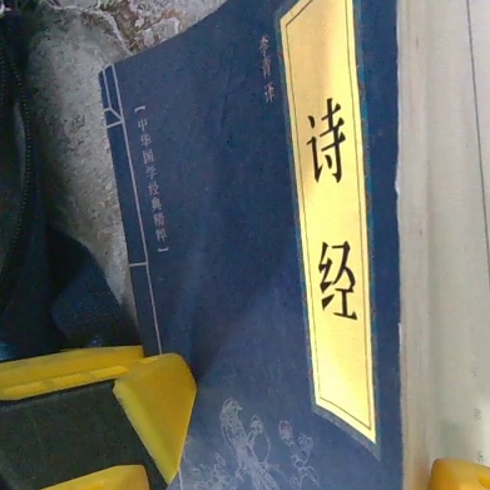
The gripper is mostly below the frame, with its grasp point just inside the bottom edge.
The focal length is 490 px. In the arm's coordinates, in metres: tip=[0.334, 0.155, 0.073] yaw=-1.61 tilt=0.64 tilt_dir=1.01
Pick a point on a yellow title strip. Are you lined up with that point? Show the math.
Yellow title strip: at (332, 227)
Where the gripper would land if lowered vertically: (348, 437)
Error right in the picture ≈ -0.004 m
Error up in the picture ≈ 0.049 m
Picture right, in the arm's axes = (cos(yaw), sin(yaw)) = (cos(-1.61), sin(-1.61)) = (-0.039, -0.999)
Picture up, in the arm's axes = (-sin(yaw), cos(yaw)) = (0.999, -0.039)
Move = error right · picture right + error up · picture up = -0.004 · (-0.039, -0.999) + 0.049 · (0.999, -0.039) = (0.049, 0.002) m
New position = tip + move = (0.334, 0.155) + (0.049, 0.002) = (0.383, 0.157) m
Length of the move = √(0.049² + 0.002²) = 0.049 m
Lined up (within 0.02 m)? 0.049 ≥ 0.02, so no
